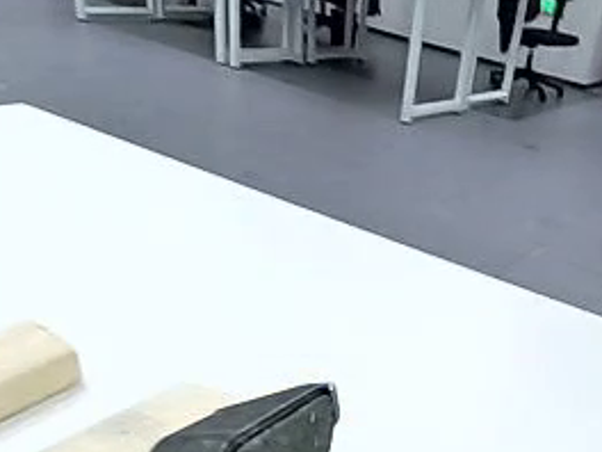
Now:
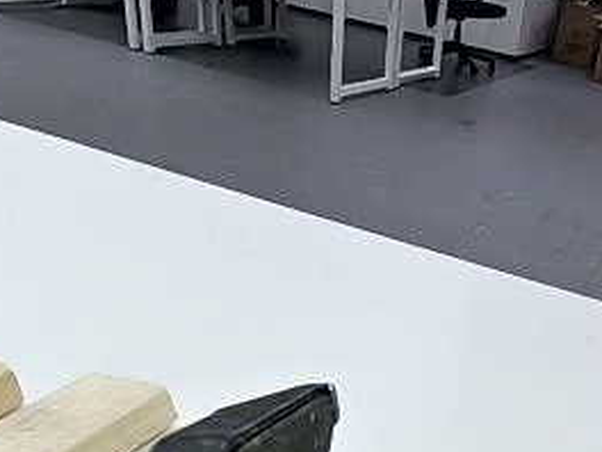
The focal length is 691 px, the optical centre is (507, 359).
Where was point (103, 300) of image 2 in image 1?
[192, 310]
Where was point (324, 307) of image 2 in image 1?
[394, 329]
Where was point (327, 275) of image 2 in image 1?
[398, 297]
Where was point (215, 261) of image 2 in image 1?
[295, 278]
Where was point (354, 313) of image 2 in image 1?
[422, 337]
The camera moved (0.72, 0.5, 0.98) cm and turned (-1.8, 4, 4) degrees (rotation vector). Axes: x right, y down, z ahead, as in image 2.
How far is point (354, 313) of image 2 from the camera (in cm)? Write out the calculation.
In image 1: (422, 337)
Lens distortion: small
With the camera's turn undone = (422, 337) rotated by (1.8, -4, -4) degrees = (370, 323)
Shift in x = 370 - 354 = 16 px
Pixels from centre = 370 - 507 = -137 px
Depth = (focal length * move right - pixels from centre * move ahead) / shift = (691 * 0.72 - (-137) * 0.98) / 16 = (497.52 - (-134.26)) / 16 = 631.78 / 16 = 39.5 cm
